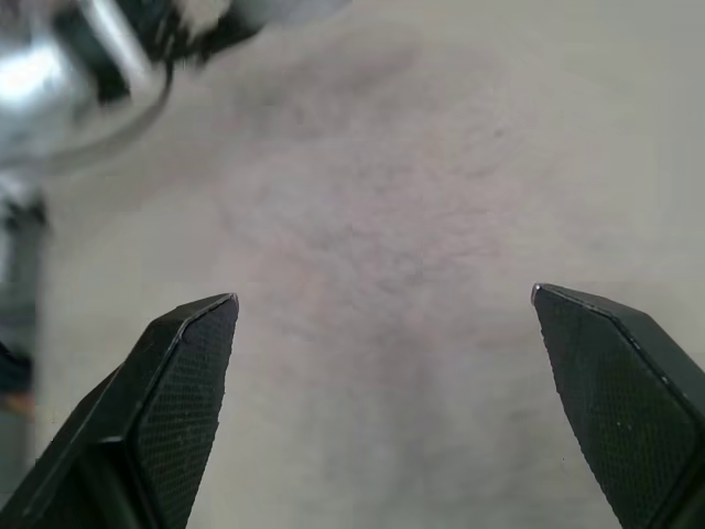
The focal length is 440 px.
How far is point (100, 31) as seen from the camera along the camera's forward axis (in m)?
0.247

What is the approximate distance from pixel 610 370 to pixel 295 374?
0.460 ft

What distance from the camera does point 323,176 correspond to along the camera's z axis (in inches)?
10.82

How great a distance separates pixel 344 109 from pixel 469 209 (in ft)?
0.448

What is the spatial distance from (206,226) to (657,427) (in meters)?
0.252

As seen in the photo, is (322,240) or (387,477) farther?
(322,240)

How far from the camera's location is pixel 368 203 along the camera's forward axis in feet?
0.824

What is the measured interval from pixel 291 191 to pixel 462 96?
0.135 m

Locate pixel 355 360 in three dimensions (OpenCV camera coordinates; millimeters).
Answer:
(3, 43, 191)

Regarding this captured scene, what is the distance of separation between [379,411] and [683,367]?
127mm

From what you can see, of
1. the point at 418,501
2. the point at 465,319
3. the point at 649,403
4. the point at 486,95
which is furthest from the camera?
the point at 486,95

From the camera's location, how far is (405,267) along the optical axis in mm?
218

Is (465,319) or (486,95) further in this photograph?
(486,95)

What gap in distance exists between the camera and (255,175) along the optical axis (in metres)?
0.290

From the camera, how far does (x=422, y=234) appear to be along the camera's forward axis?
22.9 centimetres

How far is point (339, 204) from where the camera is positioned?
0.837 ft

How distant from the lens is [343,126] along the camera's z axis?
11.97 inches

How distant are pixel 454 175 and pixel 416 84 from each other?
104 mm

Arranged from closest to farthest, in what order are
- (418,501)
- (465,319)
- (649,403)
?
(649,403), (418,501), (465,319)

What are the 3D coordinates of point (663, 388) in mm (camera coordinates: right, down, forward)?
(44, 18, 60)

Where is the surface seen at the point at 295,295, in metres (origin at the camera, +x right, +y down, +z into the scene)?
(-0.027, 0.016, 0.220)

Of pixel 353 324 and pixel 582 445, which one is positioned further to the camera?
pixel 353 324

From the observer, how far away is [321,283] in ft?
0.728
